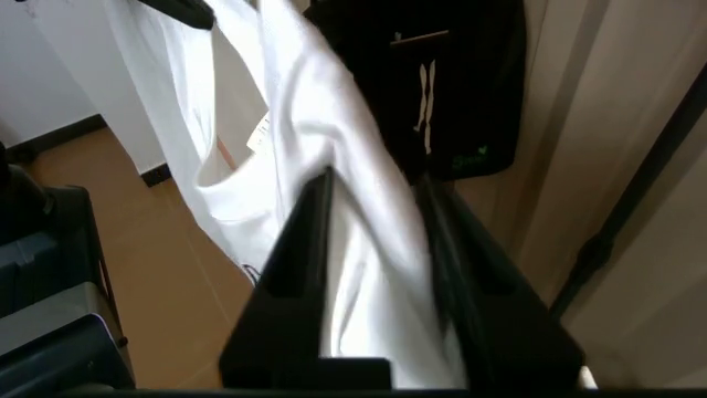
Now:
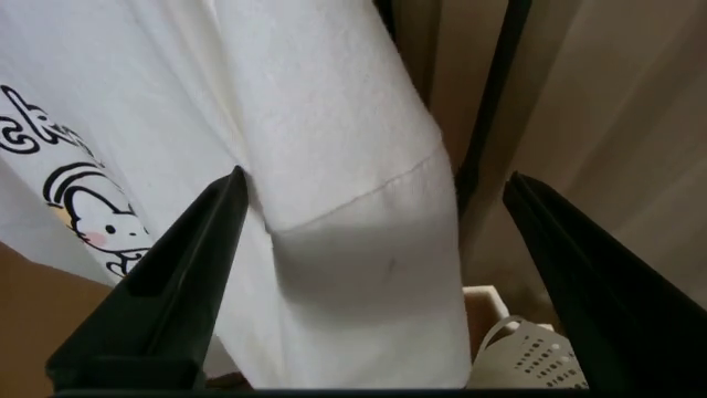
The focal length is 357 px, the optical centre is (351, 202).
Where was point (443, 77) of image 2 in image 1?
[567, 144]
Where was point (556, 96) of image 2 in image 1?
[702, 180]
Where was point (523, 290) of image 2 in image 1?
[625, 380]
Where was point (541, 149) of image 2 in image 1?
[674, 232]
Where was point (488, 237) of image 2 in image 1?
[591, 313]
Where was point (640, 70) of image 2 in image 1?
out of view
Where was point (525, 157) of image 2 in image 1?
[651, 237]
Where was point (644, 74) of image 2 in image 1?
out of view
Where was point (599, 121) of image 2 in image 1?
out of view
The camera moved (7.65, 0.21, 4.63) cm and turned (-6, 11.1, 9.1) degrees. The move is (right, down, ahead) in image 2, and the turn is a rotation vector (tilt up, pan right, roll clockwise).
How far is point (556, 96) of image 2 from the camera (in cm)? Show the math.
In image 1: (702, 180)
Lens distortion: too large to triangulate
Estimated depth: about 57.1 cm
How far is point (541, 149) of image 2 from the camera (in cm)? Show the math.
In image 1: (674, 232)
Lens distortion: too large to triangulate
Estimated depth: about 66.6 cm
